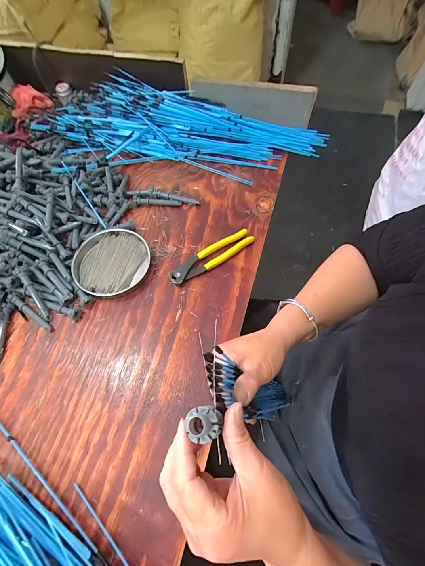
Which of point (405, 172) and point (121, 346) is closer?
point (121, 346)

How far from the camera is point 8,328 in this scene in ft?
1.506

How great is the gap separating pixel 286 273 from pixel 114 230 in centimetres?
95.7

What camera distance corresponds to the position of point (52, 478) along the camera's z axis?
0.362m

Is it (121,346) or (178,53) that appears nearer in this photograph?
(121,346)

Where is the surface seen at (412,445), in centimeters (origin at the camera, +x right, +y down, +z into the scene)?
(15.6, 12.7, 22.0)

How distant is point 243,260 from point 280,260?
87.7 centimetres

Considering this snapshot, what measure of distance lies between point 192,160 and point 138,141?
4.97 inches

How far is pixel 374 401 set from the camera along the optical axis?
0.261 meters

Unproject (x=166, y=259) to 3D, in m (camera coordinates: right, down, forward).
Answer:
(-0.084, -0.042, 0.514)

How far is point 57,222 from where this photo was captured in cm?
51.9

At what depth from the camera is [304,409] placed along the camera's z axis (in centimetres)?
46.1

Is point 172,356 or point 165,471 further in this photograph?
point 172,356

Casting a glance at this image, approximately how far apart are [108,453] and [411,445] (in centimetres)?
34.6

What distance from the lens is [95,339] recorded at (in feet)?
1.477

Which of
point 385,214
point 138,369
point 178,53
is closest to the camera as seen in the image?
point 138,369

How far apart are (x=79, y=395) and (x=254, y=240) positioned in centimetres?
37.9

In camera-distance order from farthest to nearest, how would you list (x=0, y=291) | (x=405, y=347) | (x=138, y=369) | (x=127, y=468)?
1. (x=0, y=291)
2. (x=138, y=369)
3. (x=127, y=468)
4. (x=405, y=347)

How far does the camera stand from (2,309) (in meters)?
0.459

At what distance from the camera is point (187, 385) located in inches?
16.09

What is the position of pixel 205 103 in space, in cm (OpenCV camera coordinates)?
(-1.7, -40.8, 64.1)

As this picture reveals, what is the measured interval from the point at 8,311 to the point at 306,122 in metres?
0.733

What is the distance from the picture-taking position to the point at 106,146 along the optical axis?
63.1 centimetres
